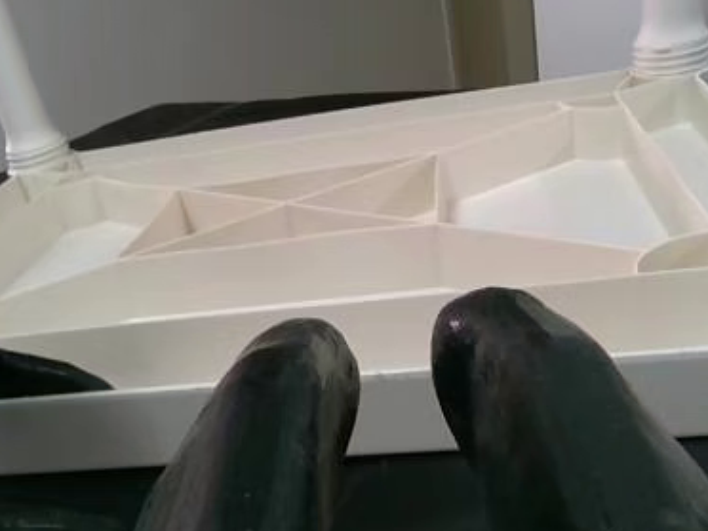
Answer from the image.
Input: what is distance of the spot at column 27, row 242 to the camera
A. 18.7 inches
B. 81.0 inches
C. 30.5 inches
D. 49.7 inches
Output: A.
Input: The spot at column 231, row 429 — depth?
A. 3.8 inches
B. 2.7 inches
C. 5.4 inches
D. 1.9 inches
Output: B.
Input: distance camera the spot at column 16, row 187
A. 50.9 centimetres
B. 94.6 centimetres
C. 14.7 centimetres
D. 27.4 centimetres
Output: A.
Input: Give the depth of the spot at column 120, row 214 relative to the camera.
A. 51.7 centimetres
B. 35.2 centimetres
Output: A.
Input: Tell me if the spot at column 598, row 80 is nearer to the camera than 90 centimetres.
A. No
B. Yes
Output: B.
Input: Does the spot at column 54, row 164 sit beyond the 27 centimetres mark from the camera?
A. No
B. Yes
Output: B.
